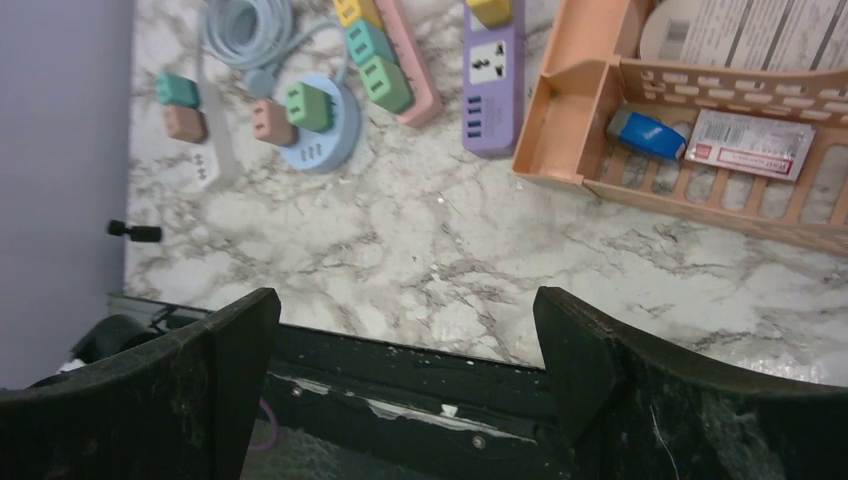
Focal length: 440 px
Suppose the brown cube at x=275, y=130 moved straight down the image without any sideways drift. Would it end up in the left half of the frame?
Answer: yes
Suppose the green cube at x=307, y=100 is rotated so it points at the teal plug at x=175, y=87. Does it then point left or right in the camera's view?
Answer: left
If I flick the teal plug sideways toward whichever left-or-right border of the image is closest, does it go right or left?
Answer: left
If the camera turned toward the brown cube at x=275, y=130 and badly overshot, from which edge of the view would the brown cube at x=275, y=130 leave, right or left?
Answer: right
